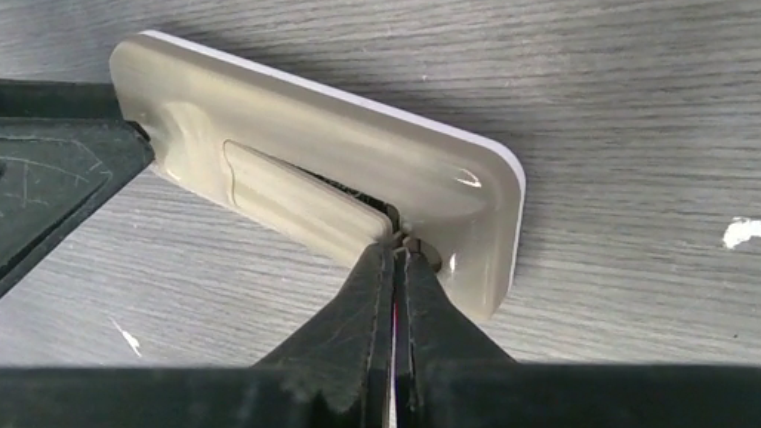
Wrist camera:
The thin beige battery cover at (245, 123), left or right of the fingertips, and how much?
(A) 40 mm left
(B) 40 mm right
(A)
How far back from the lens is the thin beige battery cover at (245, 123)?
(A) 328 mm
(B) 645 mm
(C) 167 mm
(C)
